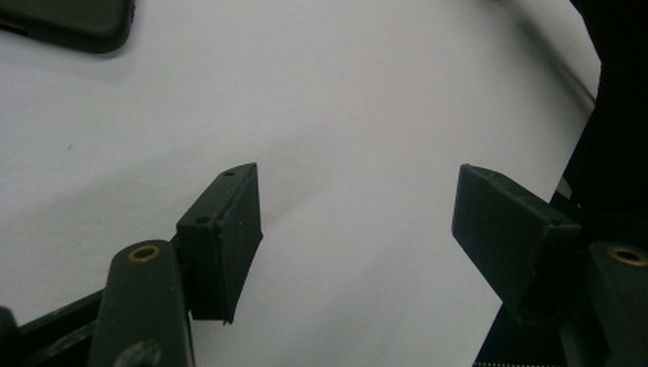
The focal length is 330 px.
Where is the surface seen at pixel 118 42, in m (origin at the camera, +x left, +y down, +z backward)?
(0.083, -0.058, -0.134)

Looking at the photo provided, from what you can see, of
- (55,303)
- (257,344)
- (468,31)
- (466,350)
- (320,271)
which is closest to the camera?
(55,303)

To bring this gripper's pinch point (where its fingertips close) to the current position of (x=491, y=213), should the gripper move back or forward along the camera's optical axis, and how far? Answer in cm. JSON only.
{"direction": "back", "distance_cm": 2.5}

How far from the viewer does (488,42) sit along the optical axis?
0.295m

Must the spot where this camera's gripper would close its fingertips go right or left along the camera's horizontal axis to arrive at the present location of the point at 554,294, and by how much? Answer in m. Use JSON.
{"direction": "right", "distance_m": 0.041}

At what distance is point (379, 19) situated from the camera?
0.230 meters

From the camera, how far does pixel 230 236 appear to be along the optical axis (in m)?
0.075

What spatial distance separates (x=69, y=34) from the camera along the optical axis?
12.4cm

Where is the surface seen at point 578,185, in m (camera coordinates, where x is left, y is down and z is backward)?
(-0.256, 0.003, -0.328)

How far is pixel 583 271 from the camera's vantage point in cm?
6.7

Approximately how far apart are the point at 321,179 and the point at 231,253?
9.1 cm

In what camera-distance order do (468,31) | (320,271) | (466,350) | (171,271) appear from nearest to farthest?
(171,271) → (320,271) → (466,350) → (468,31)

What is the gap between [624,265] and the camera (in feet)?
0.202

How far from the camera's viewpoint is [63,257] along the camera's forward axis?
4.22 inches

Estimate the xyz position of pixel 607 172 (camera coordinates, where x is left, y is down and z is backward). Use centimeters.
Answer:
(-26.8, -1.0, -30.8)

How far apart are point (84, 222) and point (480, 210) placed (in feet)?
0.420

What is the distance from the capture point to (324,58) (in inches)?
7.57

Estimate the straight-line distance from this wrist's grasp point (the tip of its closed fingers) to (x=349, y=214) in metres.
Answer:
0.052

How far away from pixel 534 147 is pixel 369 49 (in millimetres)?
164

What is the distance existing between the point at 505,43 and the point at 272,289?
31.3cm

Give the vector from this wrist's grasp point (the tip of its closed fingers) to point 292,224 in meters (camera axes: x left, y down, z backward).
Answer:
(0.024, 0.012, -0.036)

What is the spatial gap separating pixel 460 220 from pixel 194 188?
0.100 m

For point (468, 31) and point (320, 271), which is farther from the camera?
point (468, 31)

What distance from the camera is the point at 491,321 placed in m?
0.182

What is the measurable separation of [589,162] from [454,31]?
19.0 cm

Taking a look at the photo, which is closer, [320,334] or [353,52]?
[320,334]

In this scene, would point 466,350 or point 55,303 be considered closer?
point 55,303
